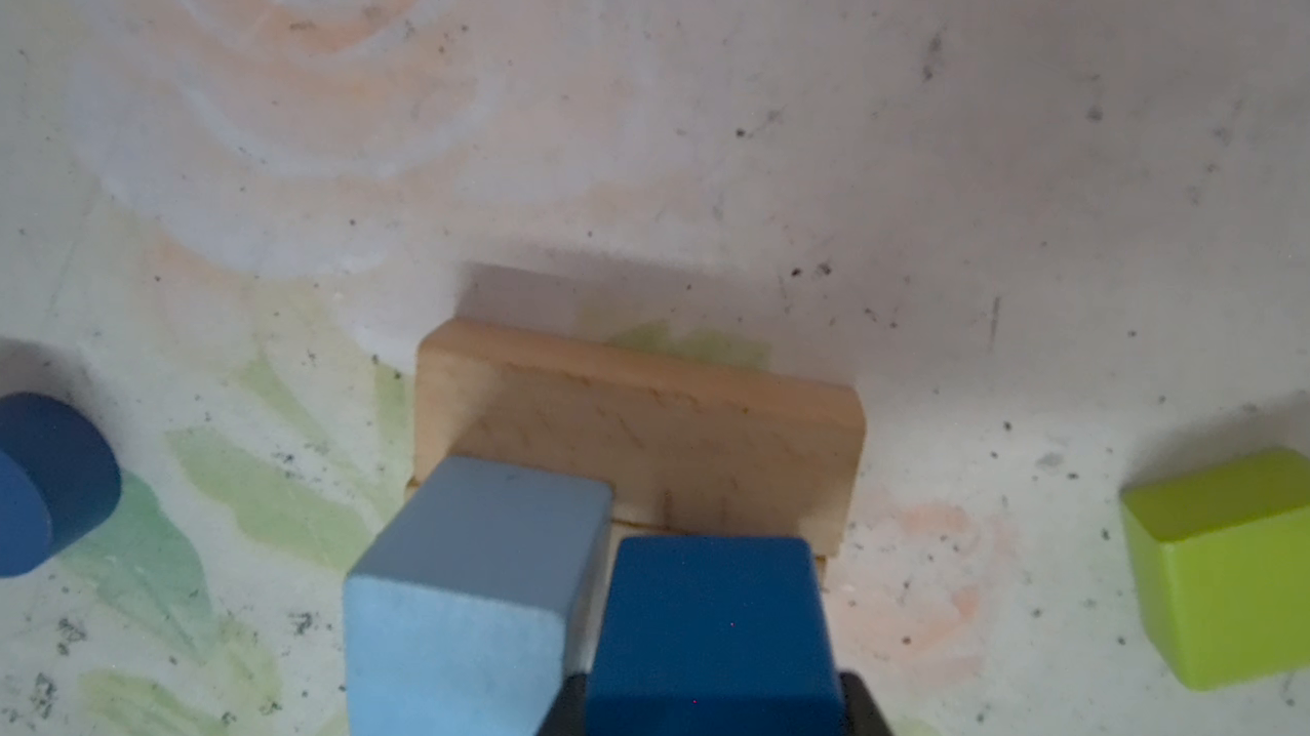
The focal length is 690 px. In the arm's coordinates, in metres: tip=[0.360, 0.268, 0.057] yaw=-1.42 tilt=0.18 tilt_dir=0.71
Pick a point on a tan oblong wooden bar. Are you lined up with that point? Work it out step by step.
Tan oblong wooden bar: pixel (640, 435)
Spot straight below the gripper: (703, 716)
Error right in the image ≈ -0.012 m
Error up in the image ≈ 0.025 m
Image right, in the arm's axes = (cos(yaw), sin(yaw)) = (cos(-1.42), sin(-1.42)) = (0.150, -0.989)
Image up, in the arm's axes = (-sin(yaw), cos(yaw)) = (0.989, 0.150)
Move = error right × image right + error up × image up = -0.012 × (0.150, -0.989) + 0.025 × (0.989, 0.150) = (0.023, 0.016) m
Goal = tip + move = (0.360, 0.268) + (0.023, 0.016) = (0.383, 0.284) m
Length of the move = √(0.023² + 0.016²) = 0.028 m
Lined up (within 0.02 m)? 0.028 ≥ 0.02, so no
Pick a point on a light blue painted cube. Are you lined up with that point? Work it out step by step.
Light blue painted cube: pixel (471, 615)
Spot straight below the gripper: (703, 716)
Error right in the image ≈ -0.030 m
Error up in the image ≈ 0.016 m
Image right, in the arm's axes = (cos(yaw), sin(yaw)) = (cos(-1.42), sin(-1.42)) = (0.150, -0.989)
Image up, in the arm's axes = (-sin(yaw), cos(yaw)) = (0.989, 0.150)
Move = error right × image right + error up × image up = -0.030 × (0.150, -0.989) + 0.016 × (0.989, 0.150) = (0.011, 0.032) m
Goal = tip + move = (0.360, 0.268) + (0.011, 0.032) = (0.371, 0.300) m
Length of the move = √(0.011² + 0.032²) = 0.034 m
Lined up (within 0.02 m)? 0.034 ≥ 0.02, so no
